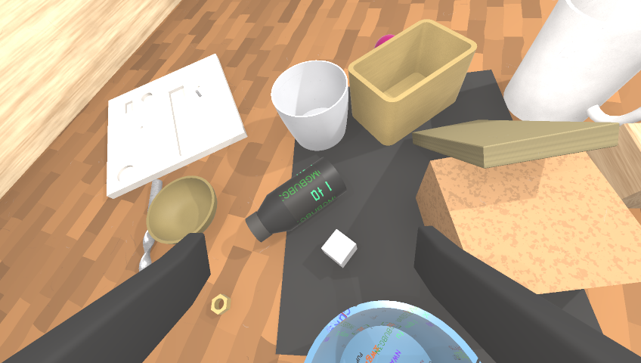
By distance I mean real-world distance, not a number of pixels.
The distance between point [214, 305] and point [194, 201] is 130 mm.
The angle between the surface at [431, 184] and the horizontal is 90°.
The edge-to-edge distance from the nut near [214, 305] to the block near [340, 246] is 107 mm.
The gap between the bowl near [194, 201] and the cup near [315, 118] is 112 mm.
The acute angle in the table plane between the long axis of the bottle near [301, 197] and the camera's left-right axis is 34°.
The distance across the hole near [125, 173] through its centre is 26 mm.
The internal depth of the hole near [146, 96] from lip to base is 5 mm.
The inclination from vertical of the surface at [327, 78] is 5°.
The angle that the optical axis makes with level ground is 61°.
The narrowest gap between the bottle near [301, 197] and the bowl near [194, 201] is 43 mm.
